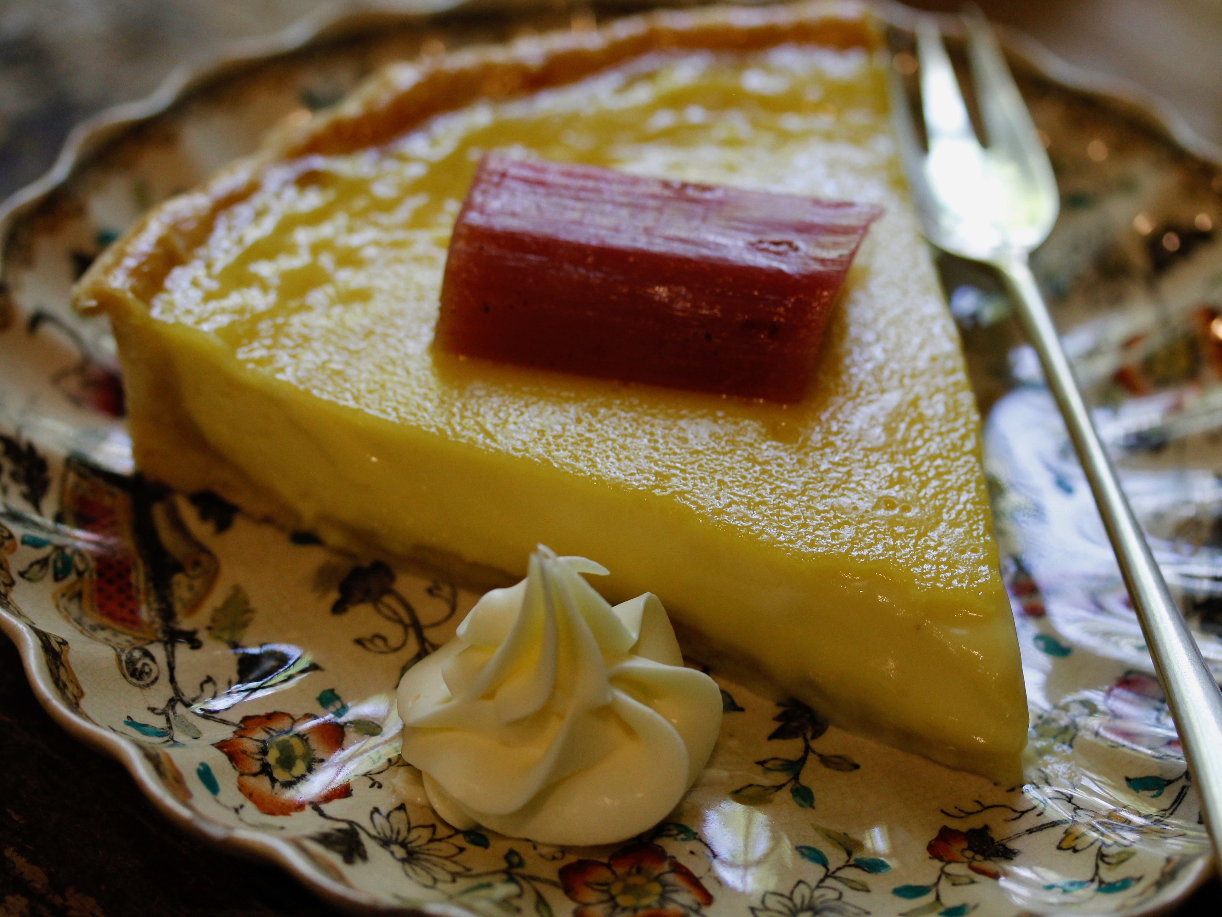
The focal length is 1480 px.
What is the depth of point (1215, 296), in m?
0.207
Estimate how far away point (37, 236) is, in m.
0.193
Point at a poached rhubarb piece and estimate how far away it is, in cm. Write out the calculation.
Pixel: (646, 279)
Edges: (448, 262), (836, 292)
Size in the image = √((836 - 448)² + (292 - 262)²) = 389 px
Real size ≈ 4.6 cm
Distance = focal length · real size / size in the image = 1480 · 4.6 / 389 = 17.5 cm
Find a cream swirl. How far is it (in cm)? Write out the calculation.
Pixel: (557, 712)
Edges: (403, 715), (721, 707)
Size in the image = √((721 - 403)² + (715 - 707)²) = 318 px
Real size ≈ 3.3 cm
Distance = focal length · real size / size in the image = 1480 · 3.3 / 318 = 15.4 cm
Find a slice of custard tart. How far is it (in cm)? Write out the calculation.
Pixel: (599, 457)
Edges: (176, 199), (993, 543)
Size in the image = √((993 - 176)² + (543 - 199)²) = 886 px
Real size ≈ 10.6 cm
Distance = focal length · real size / size in the image = 1480 · 10.6 / 886 = 17.7 cm
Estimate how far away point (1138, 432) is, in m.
0.198
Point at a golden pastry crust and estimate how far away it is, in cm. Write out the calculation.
Pixel: (446, 94)
Edges: (73, 295), (858, 3)
Size in the image = √((858 - 73)² + (295 - 3)²) = 838 px
Real size ≈ 12.0 cm
Distance = focal length · real size / size in the image = 1480 · 12.0 / 838 = 21.2 cm
